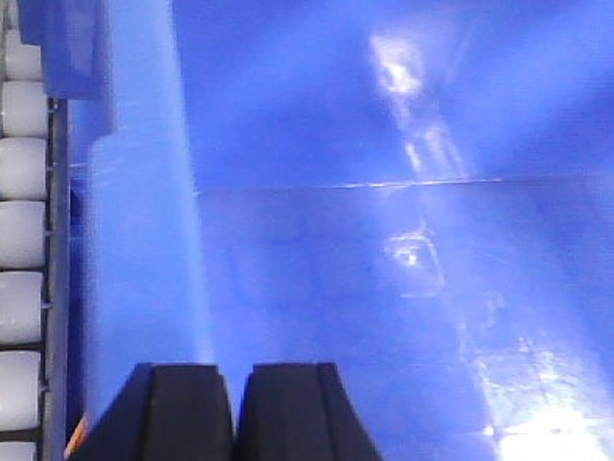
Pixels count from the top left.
Query: Which lies at a shorter distance from the camera: pixel (285,399) or pixel (232,174)?
Result: pixel (285,399)
Query: distance from camera to pixel (3,408) in centimeters? Leave out the unit.
Result: 30.3
Query: In this picture, how far from the camera is pixel (499,30) in centimeters? Leave out the unit.
Result: 30.6
Query: Check whether the distance from the camera to pixel (253,157) is below 20 cm. Write 1 for yes and 0 for no.
Result: 0
Query: For this image, determine the depth of pixel (378,289). Answer in centimeters. Leave out the unit.
Result: 35.8
